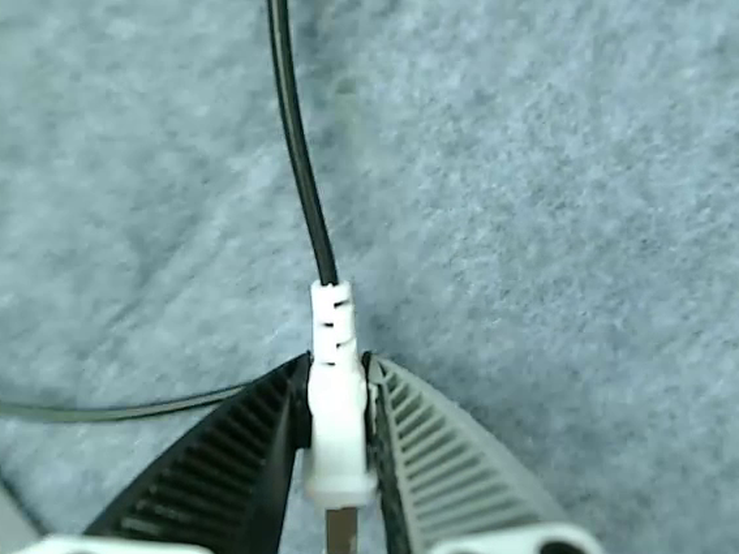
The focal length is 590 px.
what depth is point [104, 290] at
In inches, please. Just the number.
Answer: 5.1
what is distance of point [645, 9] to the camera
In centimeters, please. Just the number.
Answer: 10.5
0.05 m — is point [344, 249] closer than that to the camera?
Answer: No.
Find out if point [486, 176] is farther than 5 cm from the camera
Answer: Yes.
